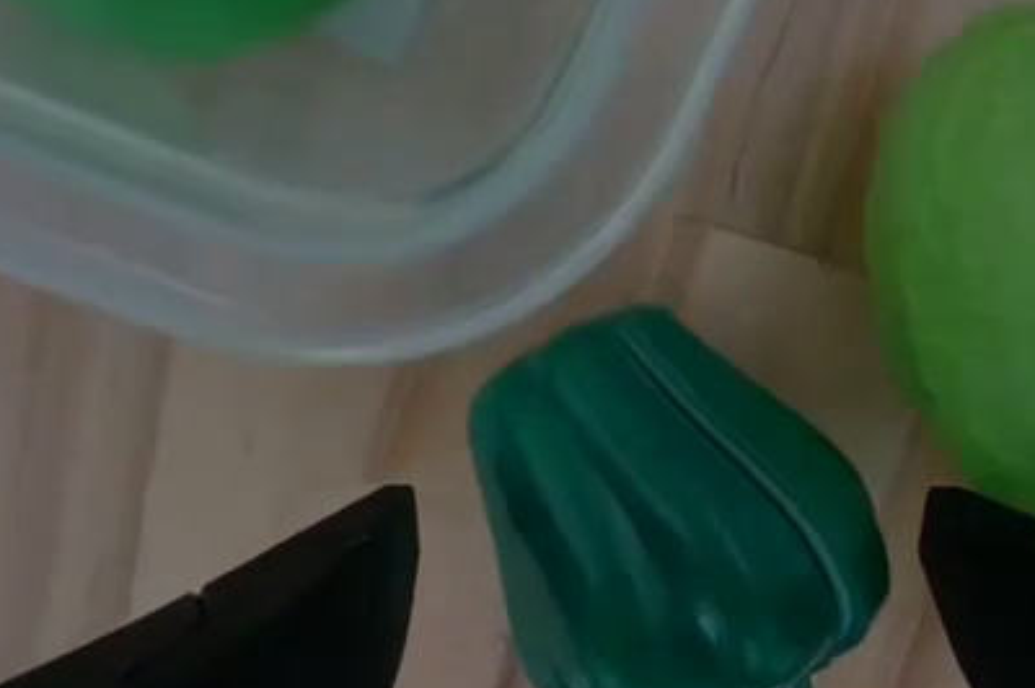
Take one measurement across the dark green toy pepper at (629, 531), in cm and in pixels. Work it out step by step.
Actual size ≈ 4.3 cm
Edges: (499, 566), (852, 472)
Size in pixels = sqrt((852 - 499)^2 + (566 - 472)^2) = 365 px
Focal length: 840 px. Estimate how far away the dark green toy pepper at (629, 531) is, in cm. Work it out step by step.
Distance from the camera = focal length * actual size / size in pixels = 840 * 4.3 / 365 = 9.9 cm
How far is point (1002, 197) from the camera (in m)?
0.089
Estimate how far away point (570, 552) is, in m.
0.095
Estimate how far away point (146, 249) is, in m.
0.116
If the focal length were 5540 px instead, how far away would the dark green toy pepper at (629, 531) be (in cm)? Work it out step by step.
Distance from the camera = focal length * actual size / size in pixels = 5540 * 4.3 / 365 = 65.3 cm
